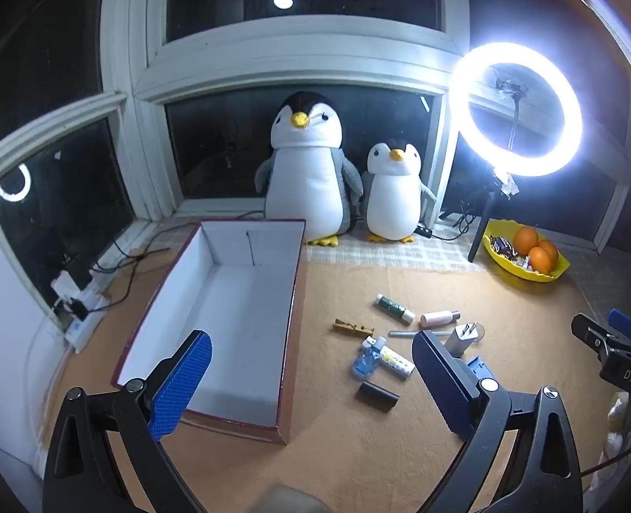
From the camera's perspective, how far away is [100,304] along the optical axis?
0.340 metres

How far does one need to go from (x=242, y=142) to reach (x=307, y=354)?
0.487m

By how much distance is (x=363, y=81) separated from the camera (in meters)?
0.393

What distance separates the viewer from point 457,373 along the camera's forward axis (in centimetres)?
7.1

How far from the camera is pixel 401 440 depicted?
0.746 feet

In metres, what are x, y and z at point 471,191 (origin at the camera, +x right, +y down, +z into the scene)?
(0.359, -0.152, 0.481)

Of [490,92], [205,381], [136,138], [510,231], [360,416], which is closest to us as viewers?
[360,416]

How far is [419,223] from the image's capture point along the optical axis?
0.582 m

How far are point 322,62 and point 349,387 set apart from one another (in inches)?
20.76

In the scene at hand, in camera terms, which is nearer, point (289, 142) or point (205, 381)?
point (205, 381)

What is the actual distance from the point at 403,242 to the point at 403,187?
12.9 cm

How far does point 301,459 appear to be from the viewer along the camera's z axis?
0.215 metres

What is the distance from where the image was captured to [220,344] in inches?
13.03

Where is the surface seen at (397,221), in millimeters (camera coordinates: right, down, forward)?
(165, -70, 481)

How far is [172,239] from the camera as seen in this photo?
53.5cm

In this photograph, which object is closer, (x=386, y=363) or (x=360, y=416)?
(x=360, y=416)

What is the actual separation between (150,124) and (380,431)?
2.471ft

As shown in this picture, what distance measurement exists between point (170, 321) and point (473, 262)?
23.09 inches

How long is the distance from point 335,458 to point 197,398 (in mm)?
189

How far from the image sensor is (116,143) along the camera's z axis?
0.424 meters

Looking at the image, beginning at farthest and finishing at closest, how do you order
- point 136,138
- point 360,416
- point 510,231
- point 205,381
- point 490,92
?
point 510,231
point 136,138
point 490,92
point 205,381
point 360,416

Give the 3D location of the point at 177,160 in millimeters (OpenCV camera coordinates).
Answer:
(-375, -264, 569)

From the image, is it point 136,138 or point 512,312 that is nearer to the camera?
point 512,312
